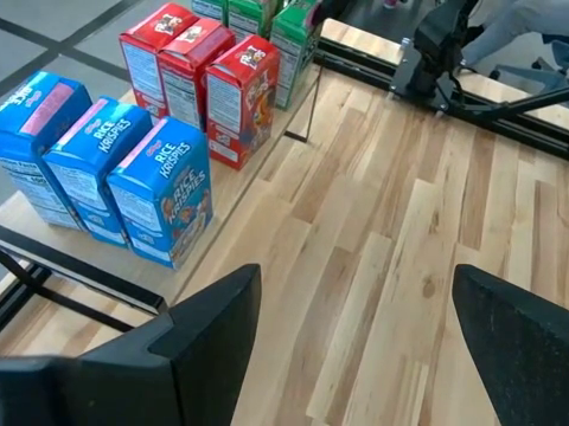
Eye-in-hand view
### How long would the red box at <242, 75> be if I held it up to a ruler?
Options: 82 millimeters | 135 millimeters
135 millimeters

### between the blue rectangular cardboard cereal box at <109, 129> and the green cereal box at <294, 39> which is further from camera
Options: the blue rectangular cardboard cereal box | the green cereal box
the green cereal box

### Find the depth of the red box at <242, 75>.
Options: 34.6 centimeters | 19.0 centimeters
34.6 centimeters

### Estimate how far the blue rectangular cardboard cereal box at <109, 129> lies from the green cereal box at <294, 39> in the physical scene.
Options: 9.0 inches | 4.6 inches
9.0 inches

